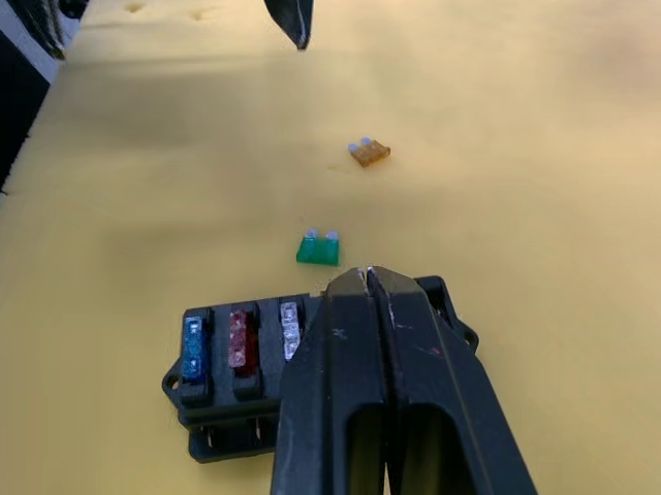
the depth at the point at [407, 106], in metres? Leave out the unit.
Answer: 0.249
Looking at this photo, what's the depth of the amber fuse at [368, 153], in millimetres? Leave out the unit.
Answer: 218
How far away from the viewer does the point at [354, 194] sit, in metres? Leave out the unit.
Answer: 0.204
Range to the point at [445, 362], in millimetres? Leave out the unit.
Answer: 64
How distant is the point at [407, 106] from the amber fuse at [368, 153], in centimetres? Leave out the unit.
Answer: 5.4
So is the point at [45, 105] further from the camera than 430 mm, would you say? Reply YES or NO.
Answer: NO
